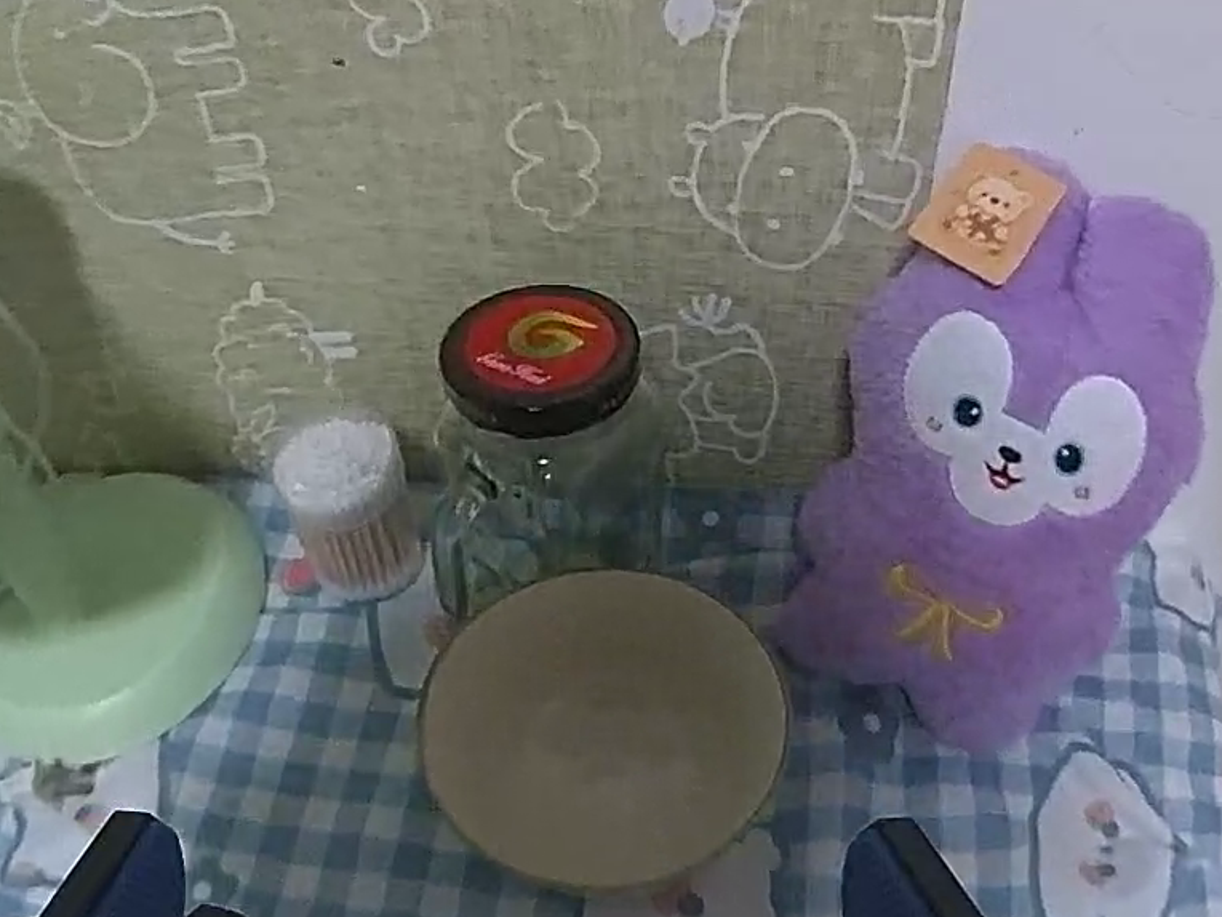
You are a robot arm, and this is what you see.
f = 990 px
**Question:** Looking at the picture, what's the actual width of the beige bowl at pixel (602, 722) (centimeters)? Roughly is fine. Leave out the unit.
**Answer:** 12

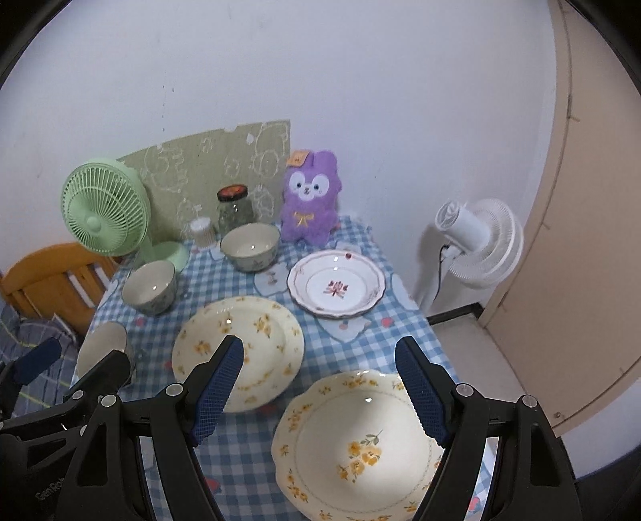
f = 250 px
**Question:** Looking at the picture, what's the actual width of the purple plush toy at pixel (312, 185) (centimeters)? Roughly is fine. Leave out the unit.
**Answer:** 12

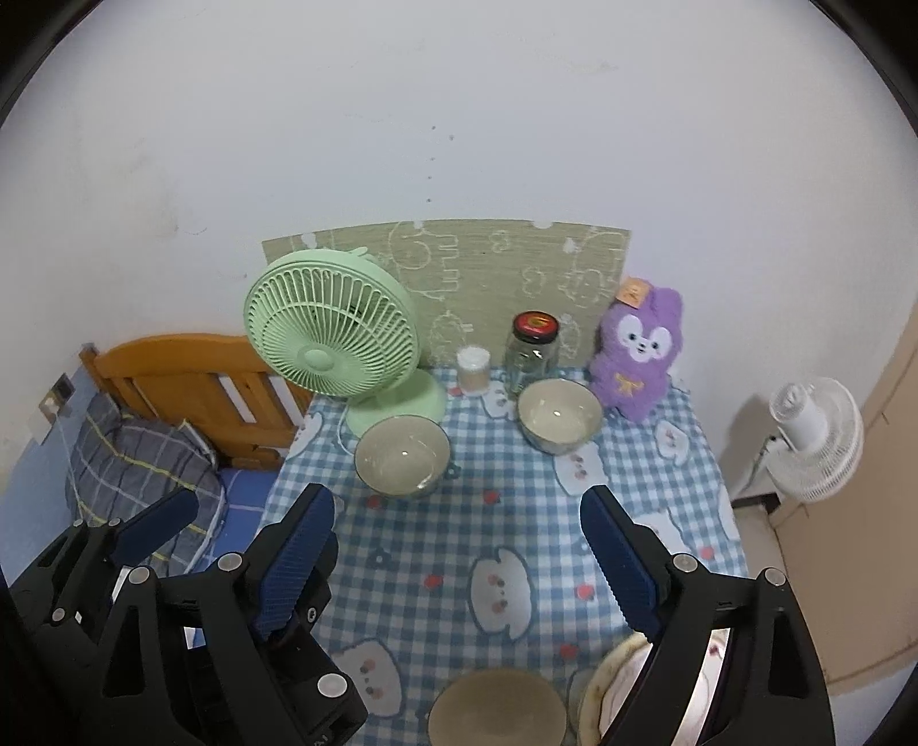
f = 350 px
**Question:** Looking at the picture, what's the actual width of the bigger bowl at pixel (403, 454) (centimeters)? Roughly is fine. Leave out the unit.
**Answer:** 13

